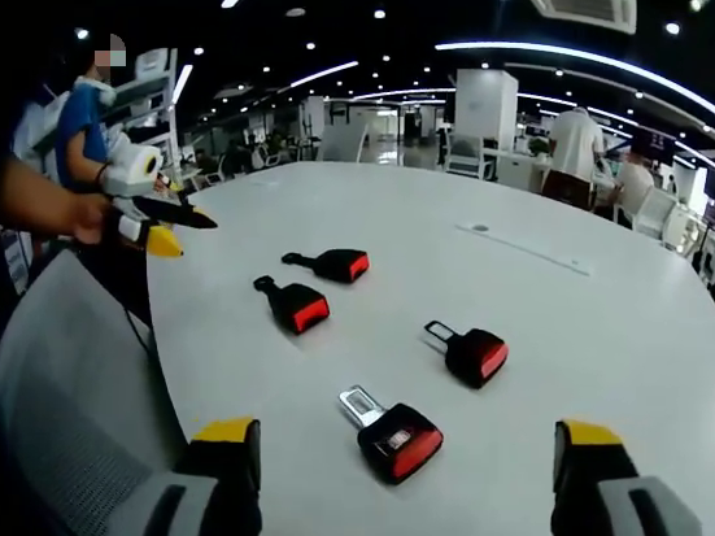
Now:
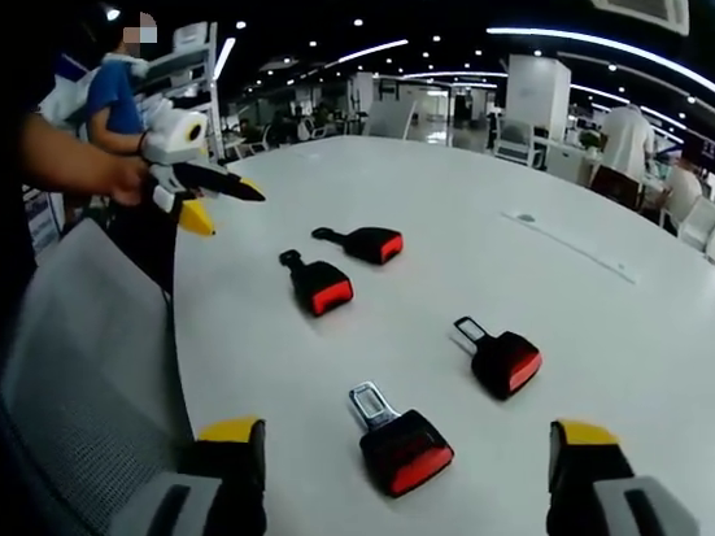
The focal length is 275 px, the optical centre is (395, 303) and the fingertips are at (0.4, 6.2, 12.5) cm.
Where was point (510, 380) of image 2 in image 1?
[482, 370]
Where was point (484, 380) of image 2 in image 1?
[458, 373]
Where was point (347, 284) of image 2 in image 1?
[323, 302]
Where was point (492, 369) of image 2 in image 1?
[464, 362]
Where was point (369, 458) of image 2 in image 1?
[366, 451]
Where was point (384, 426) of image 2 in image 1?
[376, 421]
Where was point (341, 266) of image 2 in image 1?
[315, 286]
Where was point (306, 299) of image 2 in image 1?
[286, 318]
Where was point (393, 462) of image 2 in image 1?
[390, 451]
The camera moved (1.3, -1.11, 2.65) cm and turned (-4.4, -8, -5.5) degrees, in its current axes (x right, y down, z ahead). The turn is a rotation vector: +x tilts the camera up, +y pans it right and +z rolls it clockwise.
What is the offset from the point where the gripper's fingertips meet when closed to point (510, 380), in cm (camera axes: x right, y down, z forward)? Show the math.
Same point in image 1: (482, 370)
Lens distortion: too large to triangulate
Estimated depth ≈ 19.2 cm
Right of the camera ≈ 8.8 cm
Down from the camera ≈ 5.9 cm
Offset = (right, down, depth) − fingertips = (8.8, 5.9, 19.2) − (0.4, 6.2, 12.5) = (8.4, -0.3, 6.7) cm
Would closing now pinch that exact spot? no
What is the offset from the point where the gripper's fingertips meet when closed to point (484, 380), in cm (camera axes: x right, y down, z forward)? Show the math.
Same point in image 1: (458, 373)
Lens distortion: too large to triangulate
Estimated depth ≈ 21.4 cm
Right of the camera ≈ 7.4 cm
Down from the camera ≈ 6.4 cm
Offset = (right, down, depth) − fingertips = (7.4, 6.4, 21.4) − (0.4, 6.2, 12.5) = (7.0, 0.2, 8.9) cm
Would closing now pinch that exact spot? no
